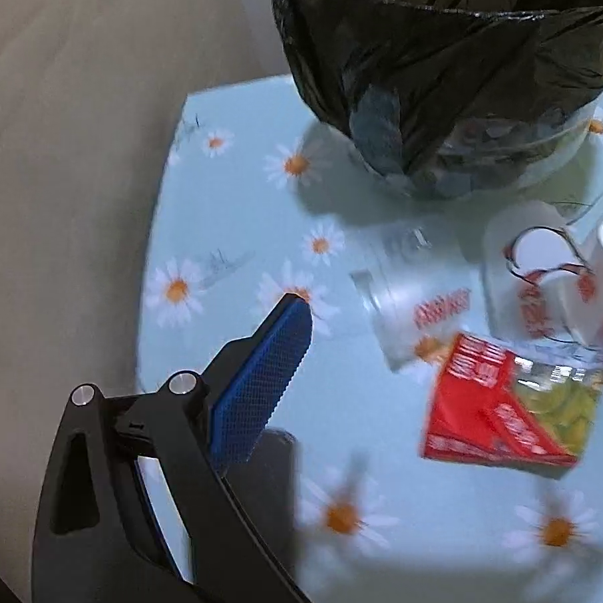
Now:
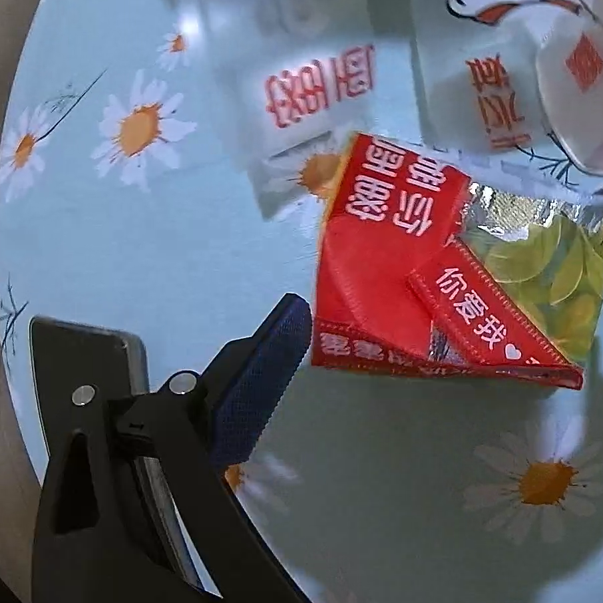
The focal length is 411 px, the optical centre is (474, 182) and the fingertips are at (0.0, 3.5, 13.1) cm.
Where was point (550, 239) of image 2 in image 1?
[563, 389]
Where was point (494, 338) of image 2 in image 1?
[529, 442]
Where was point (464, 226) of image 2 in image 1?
[513, 382]
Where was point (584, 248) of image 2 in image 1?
[582, 394]
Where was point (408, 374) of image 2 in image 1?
[477, 461]
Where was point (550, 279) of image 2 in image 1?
[561, 411]
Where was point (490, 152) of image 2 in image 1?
[530, 338]
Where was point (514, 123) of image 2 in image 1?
[544, 320]
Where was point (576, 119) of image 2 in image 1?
[581, 318]
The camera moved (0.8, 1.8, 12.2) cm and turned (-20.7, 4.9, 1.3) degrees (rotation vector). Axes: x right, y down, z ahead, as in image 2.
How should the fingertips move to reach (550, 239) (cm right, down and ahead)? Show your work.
Match in image 1: (563, 389)
Lens distortion: too large to triangulate
Depth by eye ≈ 14.5 cm
Right of the camera = (x − centre x) × depth ÷ focal length = (550 − 474) × 14.5 ÷ 411 = 2.7 cm
Down from the camera = (y − centre y) × depth ÷ focal length = (239 − 182) × 14.5 ÷ 411 = 2.0 cm
From the fingertips = (right, down, depth) − fingertips = (2.7, 2.0, 14.5) − (0.0, 3.5, 13.1) = (2.7, -1.5, 1.4) cm
Between the fingers? no
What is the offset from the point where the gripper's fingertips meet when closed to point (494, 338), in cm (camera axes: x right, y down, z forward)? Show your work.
Match in image 1: (529, 442)
Lens distortion: too large to triangulate
Depth by eye ≈ 13.6 cm
Right of the camera ≈ 0.7 cm
Down from the camera ≈ 5.4 cm
From the fingertips = (right, down, depth) − fingertips = (0.7, 5.4, 13.6) − (0.0, 3.5, 13.1) = (0.7, 1.9, 0.5) cm
Between the fingers? no
